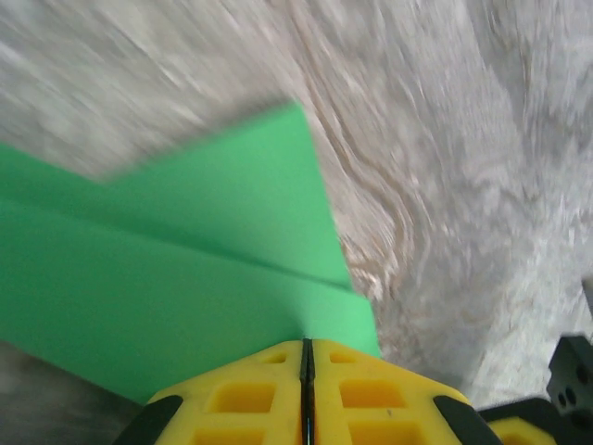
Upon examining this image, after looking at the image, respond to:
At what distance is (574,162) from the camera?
336mm

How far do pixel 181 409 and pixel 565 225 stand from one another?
0.379 metres

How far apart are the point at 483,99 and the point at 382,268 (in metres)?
0.107

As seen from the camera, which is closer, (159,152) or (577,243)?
(159,152)

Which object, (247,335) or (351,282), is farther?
(351,282)

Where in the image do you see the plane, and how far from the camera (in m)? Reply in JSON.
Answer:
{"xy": [186, 269], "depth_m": 0.067}

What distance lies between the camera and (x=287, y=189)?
3.39 inches

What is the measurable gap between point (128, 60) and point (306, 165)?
45 millimetres

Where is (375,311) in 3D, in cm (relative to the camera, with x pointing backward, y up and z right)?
(-12.3, -3.0, 2.5)

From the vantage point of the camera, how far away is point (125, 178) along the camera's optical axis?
0.064m

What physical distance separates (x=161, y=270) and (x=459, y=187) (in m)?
0.138

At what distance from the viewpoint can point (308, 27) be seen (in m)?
0.091

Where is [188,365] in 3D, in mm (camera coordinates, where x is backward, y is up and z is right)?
(-70, -28, -22)

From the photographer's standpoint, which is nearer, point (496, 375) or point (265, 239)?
point (265, 239)

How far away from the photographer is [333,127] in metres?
0.101

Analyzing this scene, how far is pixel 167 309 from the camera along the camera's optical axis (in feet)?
0.215

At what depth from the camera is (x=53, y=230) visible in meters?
0.053

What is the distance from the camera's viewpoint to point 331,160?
0.332ft
